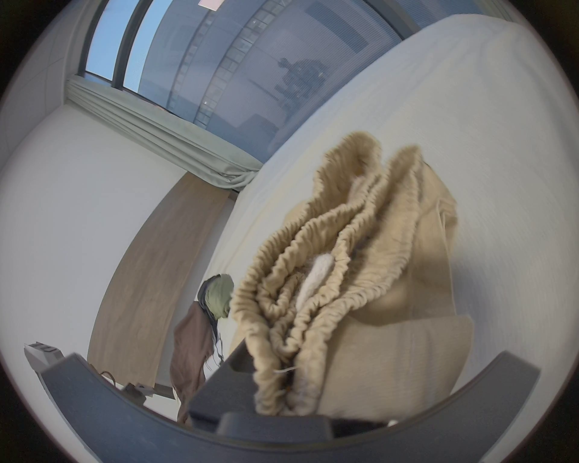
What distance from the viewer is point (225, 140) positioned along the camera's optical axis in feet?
3.337

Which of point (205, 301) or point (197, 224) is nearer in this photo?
point (205, 301)

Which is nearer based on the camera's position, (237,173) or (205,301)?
(205,301)

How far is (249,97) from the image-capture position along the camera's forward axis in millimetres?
787

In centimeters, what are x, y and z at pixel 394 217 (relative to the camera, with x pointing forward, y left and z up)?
(9.9, -7.6, 1.0)

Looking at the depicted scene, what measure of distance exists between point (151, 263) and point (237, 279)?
2.312 ft

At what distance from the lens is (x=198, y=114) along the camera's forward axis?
0.866 metres

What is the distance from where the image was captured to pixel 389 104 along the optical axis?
0.664 feet

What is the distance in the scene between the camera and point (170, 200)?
0.888 meters

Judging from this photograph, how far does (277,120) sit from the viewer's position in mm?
899

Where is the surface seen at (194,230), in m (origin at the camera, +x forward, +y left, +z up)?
(0.916, 0.607, 0.013)

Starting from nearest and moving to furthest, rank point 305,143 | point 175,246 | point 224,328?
point 224,328
point 305,143
point 175,246

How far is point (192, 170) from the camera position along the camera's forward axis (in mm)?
1004

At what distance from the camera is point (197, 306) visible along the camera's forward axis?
400mm

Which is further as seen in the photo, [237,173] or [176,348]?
[237,173]

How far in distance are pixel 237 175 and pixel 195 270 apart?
0.717m

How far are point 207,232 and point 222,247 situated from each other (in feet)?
1.093

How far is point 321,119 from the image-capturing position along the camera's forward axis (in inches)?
20.47

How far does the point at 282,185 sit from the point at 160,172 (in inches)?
43.50

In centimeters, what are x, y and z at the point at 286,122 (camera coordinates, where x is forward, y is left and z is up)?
(90.7, 1.7, 72.2)

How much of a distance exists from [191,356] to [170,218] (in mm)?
850

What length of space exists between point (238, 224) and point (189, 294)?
0.514m

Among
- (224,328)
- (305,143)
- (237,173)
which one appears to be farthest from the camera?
(237,173)
